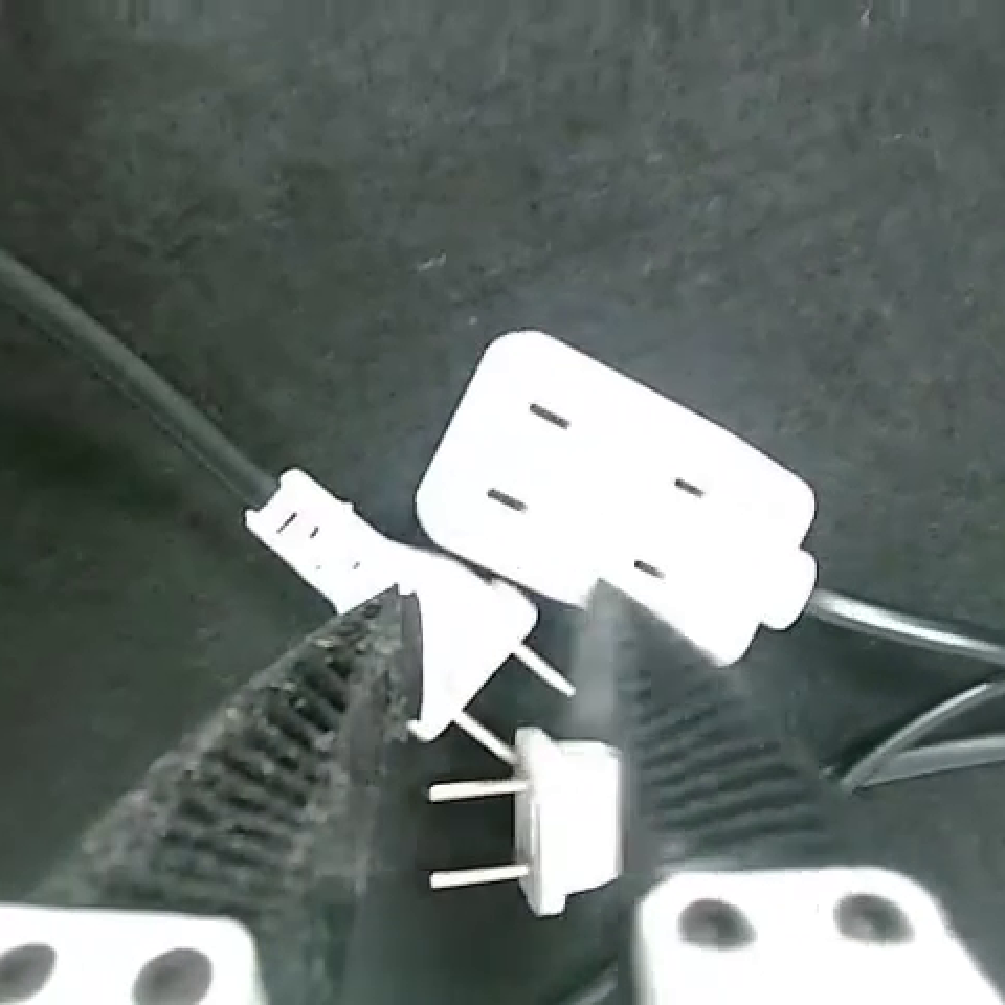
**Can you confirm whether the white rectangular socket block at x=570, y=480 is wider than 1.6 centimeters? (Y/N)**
Y.

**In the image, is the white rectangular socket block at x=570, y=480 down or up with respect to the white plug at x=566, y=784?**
up

